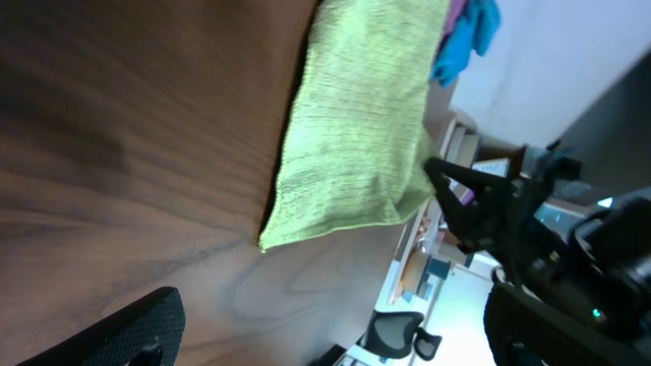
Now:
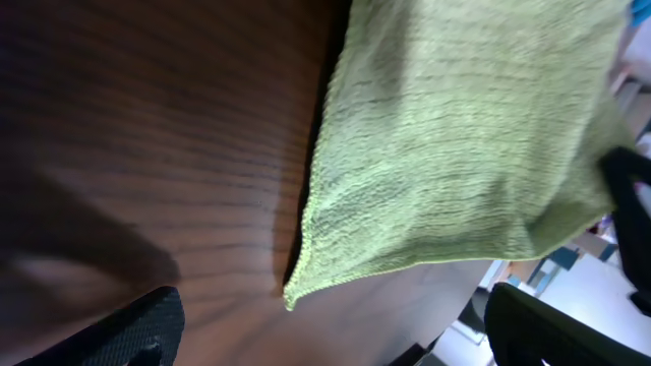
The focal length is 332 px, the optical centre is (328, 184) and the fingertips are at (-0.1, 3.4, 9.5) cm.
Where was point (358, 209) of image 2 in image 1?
[301, 183]
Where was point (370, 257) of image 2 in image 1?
[305, 226]
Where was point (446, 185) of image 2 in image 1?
[345, 179]
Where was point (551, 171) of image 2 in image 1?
[403, 170]
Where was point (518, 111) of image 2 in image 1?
[381, 133]
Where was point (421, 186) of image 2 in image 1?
[331, 179]
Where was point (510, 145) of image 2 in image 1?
[379, 154]
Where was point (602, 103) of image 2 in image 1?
[423, 132]
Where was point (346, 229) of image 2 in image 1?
[297, 193]
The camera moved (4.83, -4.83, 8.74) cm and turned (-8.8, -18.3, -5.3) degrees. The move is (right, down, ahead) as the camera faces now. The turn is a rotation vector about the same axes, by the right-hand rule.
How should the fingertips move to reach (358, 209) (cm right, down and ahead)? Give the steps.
In image 1: (301, 183)
Lens distortion: small
Without the rotation = (301, 183) rotated by (8.8, 18.3, 5.3) degrees = (412, 133)
Parallax in y = 133 - 209 = -76 px
Pixels from centre = 133 - 184 = -51 px
Depth = (focal length · move down - pixels from centre · move ahead) / parallax = (332 · (-4.83) - (-51) · 8.74) / (-76) = (-1603.56 - (-445.74)) / (-76) = -1157.82 / (-76) = 15.2 cm
Right of the camera = (x - centre x) · depth / focal length = (358 - 328) · 15.2 / 332 = 1.4 cm
Down from the camera = (y - centre y) · depth / focal length = (209 - 184) · 15.2 / 332 = 1.1 cm
Offset = (right, down, depth) - fingertips = (1.4, 1.1, 15.2) - (-0.1, 3.4, 9.5) = (1.5, -2.3, 5.7) cm
Between the fingers? no
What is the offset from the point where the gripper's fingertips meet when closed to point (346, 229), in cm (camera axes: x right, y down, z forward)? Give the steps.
In image 1: (297, 193)
Lens distortion: small
Without the rotation = (297, 193) rotated by (8.8, 18.3, 5.3) degrees = (406, 143)
Parallax in y = 143 - 229 = -86 px
Pixels from centre = 143 - 184 = -41 px
Depth = (focal length · move down - pixels from centre · move ahead) / parallax = (332 · (-4.83) - (-41) · 8.74) / (-86) = (-1603.56 - (-358.34)) / (-86) = -1245.22 / (-86) = 14.5 cm
Right of the camera = (x - centre x) · depth / focal length = (346 - 328) · 14.5 / 332 = 0.8 cm
Down from the camera = (y - centre y) · depth / focal length = (229 - 184) · 14.5 / 332 = 2.0 cm
Offset = (right, down, depth) - fingertips = (0.8, 2.0, 14.5) - (-0.1, 3.4, 9.5) = (0.9, -1.4, 5.0) cm
Between the fingers? no
